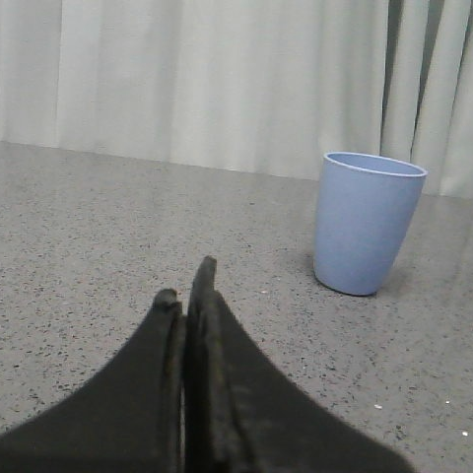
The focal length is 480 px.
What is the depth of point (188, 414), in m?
0.095
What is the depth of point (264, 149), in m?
0.790
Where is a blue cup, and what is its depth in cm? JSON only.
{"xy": [367, 223], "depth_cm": 36.5}
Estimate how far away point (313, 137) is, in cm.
78.1
